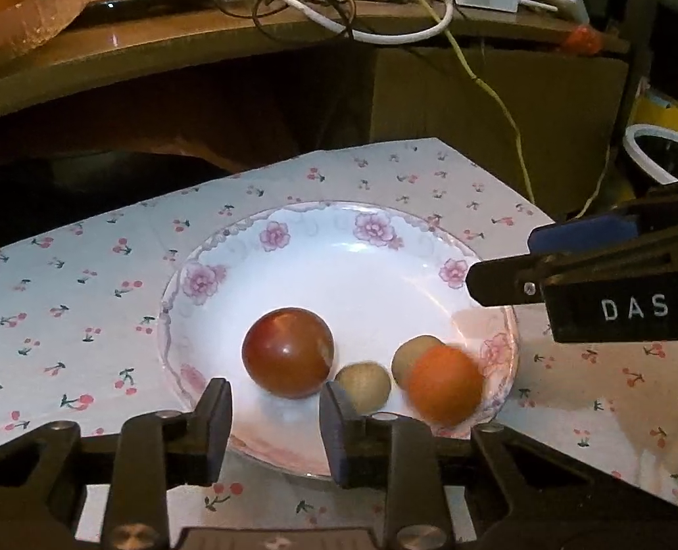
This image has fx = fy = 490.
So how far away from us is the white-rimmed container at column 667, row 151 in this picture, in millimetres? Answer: about 643 millimetres
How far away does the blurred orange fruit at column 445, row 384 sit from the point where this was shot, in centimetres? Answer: about 20.0 centimetres
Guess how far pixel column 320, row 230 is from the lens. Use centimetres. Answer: about 30.7 centimetres
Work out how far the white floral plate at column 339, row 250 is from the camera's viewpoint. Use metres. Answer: about 0.307 metres
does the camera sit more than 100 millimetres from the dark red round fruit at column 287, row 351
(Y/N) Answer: Y
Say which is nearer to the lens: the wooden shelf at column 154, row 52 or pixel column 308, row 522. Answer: pixel column 308, row 522
